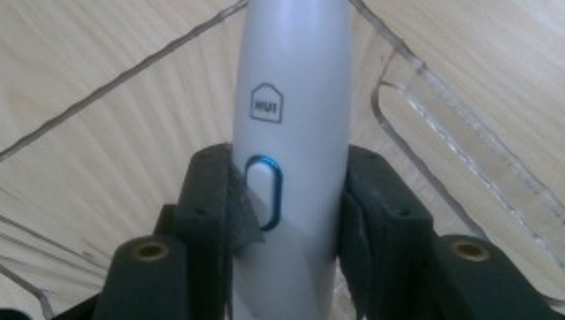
<question>Quick one: point (361,181) nearer the lens than point (416,35)?</question>
<answer>Yes</answer>
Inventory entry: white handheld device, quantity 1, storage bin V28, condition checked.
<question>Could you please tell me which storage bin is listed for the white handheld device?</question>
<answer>Bin V28</answer>
<question>How long would a straight line from point (416,35) to the white electric toothbrush at pixel (296,90) be? In centimetres, please. A rough figure will do. Don't use digits.</question>
<answer>Seventeen centimetres</answer>
<question>Is the camera more than 5 centimetres away from point (284,306)?</question>
<answer>Yes</answer>
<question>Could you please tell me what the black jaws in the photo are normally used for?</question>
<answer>Gripping and holding objects</answer>
<question>Depth ordering question: point (460,69) in front of the white electric toothbrush at pixel (296,90) relative to the camera?</question>
<answer>No</answer>
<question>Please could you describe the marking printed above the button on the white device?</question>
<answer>It is a small dark house-shaped outline with letters inside it.</answer>
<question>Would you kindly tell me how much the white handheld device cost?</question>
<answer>Can't tell from the photo</answer>
